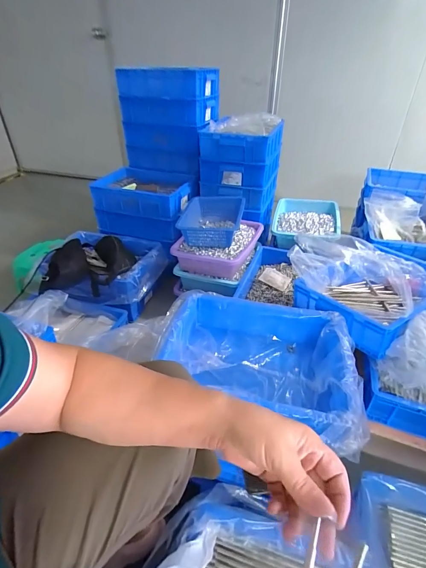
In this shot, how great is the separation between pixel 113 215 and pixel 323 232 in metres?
0.953

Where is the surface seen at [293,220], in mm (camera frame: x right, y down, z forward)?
(367, -290, 1410)

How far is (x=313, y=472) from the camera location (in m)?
0.302

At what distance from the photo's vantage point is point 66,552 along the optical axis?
1.127 feet

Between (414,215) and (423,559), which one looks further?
(414,215)

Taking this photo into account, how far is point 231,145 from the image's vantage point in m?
1.266

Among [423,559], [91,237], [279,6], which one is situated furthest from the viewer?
[91,237]

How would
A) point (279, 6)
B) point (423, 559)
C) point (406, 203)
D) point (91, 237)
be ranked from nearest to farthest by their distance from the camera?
1. point (423, 559)
2. point (279, 6)
3. point (406, 203)
4. point (91, 237)

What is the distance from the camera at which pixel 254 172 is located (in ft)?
4.194

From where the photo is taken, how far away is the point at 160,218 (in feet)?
4.320

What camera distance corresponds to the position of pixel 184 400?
0.325m

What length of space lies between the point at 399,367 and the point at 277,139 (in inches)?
40.49

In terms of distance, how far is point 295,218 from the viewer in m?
1.420

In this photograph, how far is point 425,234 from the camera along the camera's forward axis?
44.91 inches

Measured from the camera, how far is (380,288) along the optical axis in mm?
1010

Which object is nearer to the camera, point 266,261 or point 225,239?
point 225,239

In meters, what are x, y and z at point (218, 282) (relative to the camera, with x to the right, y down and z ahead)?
(0.022, -0.004, 1.172)

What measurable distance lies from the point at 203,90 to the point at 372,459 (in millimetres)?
1648

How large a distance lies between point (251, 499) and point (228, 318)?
419 millimetres

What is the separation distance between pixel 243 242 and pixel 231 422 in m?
0.979

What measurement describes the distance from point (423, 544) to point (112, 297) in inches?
43.82

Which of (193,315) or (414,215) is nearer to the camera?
(193,315)

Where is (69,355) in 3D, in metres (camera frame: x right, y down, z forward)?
(-0.169, 0.084, 0.362)
